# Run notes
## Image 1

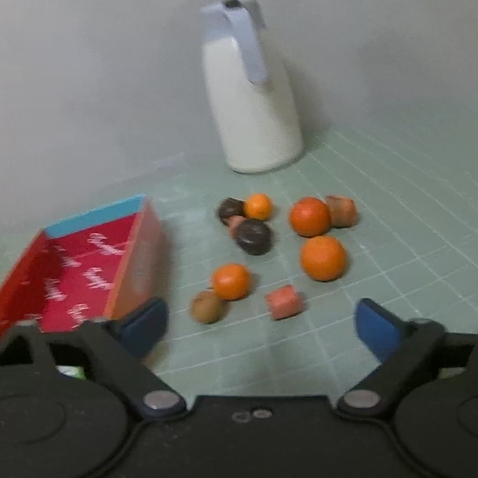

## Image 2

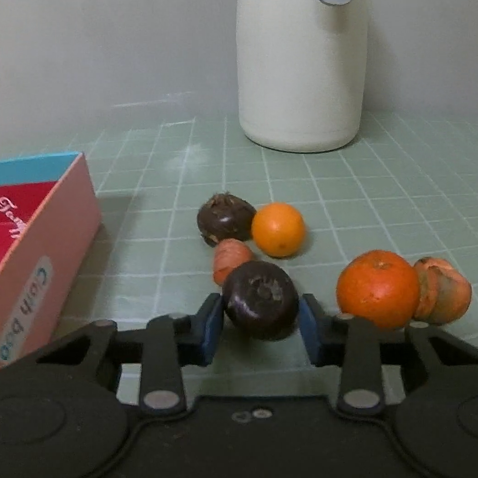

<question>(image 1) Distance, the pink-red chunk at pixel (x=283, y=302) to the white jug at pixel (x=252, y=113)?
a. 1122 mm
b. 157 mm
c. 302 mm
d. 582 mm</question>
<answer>c</answer>
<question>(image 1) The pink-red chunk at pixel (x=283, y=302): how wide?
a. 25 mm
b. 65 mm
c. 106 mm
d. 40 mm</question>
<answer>a</answer>
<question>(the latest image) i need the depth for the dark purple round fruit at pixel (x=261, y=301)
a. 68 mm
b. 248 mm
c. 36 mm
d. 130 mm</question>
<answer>d</answer>
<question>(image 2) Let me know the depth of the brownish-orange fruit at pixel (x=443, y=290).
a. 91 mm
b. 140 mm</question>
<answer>b</answer>
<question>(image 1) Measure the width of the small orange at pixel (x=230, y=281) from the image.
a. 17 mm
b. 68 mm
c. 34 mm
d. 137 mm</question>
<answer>c</answer>
